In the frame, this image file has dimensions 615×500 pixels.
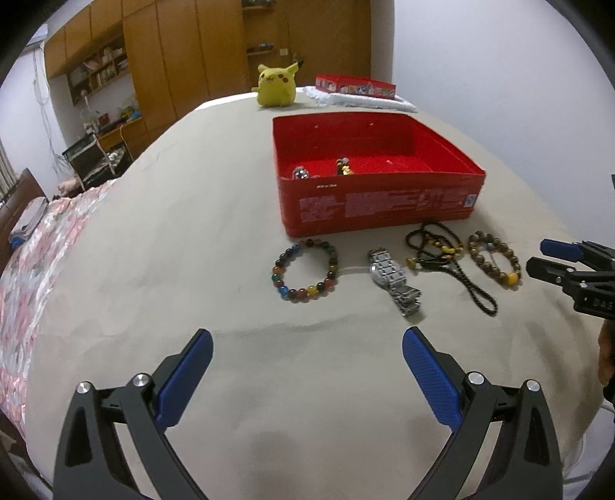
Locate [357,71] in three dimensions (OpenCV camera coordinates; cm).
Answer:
(57.4, -221.1, 204.6)

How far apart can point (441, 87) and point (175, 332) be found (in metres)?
1.880

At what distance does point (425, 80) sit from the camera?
4.011 feet

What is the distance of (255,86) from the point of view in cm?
183.2

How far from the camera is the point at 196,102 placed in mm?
1627

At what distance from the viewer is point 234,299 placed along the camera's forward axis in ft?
0.642

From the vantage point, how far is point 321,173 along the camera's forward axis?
32.9 centimetres

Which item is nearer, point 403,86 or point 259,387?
point 259,387

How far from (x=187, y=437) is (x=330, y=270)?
18.2cm

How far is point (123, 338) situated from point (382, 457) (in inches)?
9.38

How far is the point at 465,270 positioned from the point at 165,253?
1.076ft

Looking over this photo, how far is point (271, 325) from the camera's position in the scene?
178 mm

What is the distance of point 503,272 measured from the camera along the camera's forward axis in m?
0.198

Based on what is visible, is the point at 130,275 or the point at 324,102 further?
the point at 324,102

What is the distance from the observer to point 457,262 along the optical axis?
0.210 meters

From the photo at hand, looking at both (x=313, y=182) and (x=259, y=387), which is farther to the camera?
(x=313, y=182)

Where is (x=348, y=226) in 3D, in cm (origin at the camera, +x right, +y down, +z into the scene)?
(4.2, -3.6, 24.1)
